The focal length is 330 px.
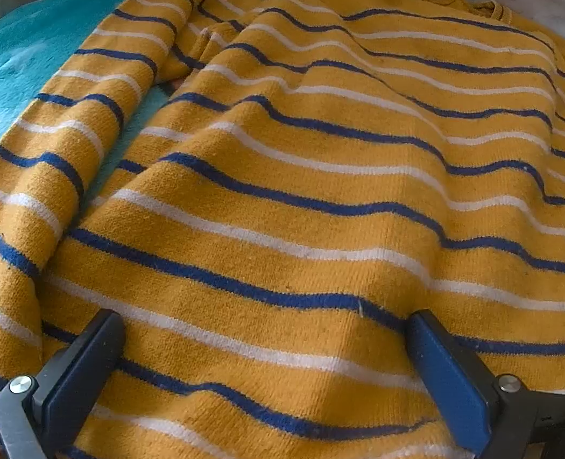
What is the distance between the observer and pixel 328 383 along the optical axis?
9.0 cm

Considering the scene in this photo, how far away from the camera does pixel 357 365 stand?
9.5cm

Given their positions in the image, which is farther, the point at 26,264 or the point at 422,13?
the point at 422,13

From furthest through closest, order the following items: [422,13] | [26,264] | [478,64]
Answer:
[422,13] → [478,64] → [26,264]

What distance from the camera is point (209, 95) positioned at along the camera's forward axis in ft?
0.505

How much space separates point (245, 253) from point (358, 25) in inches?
7.29

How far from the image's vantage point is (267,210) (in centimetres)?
13.1

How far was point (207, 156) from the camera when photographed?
0.431 feet

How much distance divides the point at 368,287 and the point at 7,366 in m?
0.130

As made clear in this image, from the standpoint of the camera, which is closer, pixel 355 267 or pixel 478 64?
pixel 355 267

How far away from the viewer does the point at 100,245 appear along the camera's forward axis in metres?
0.116

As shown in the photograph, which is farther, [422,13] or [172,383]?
[422,13]

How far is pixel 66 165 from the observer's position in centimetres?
12.3

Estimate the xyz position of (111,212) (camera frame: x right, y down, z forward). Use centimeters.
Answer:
(-6.7, -0.6, 11.7)

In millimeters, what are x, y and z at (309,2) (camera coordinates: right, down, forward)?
(21, -160, 196)

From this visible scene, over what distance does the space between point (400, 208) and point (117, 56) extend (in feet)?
0.621

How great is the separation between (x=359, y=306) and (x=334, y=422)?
3.7 cm

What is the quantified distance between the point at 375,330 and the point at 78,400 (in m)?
0.092

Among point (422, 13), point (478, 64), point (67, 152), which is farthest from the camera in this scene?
point (422, 13)

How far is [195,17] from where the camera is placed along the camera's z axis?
0.211m

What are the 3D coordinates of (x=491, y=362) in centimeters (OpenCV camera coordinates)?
(7.7, 4.9, 9.8)

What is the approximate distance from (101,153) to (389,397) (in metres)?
0.159

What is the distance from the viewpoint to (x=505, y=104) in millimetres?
152
